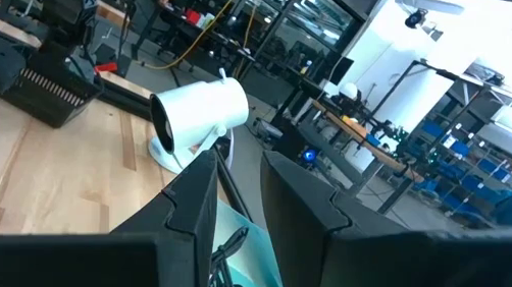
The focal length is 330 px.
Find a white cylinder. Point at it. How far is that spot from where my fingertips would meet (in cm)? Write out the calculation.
Where the fingertips would meet: at (246, 168), depth ≈ 10.9 cm
White cylinder: at (202, 106), depth ≈ 54.9 cm
Ahead = object depth - fingertip depth = 54.9 - 10.9 = 44.0 cm
Right of the fingertips ≈ -3.0 cm
Down from the fingertips ≈ -2.8 cm
Total distance = sqrt(ahead^2 + right^2 + down^2) = sqrt(44.0^2 + (-3.0)^2 + (-2.8)^2) = 44.2 cm
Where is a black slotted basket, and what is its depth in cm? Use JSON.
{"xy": [50, 93], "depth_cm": 48.1}
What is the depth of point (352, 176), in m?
2.990
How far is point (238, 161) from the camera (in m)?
3.095
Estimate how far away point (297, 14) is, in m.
4.348
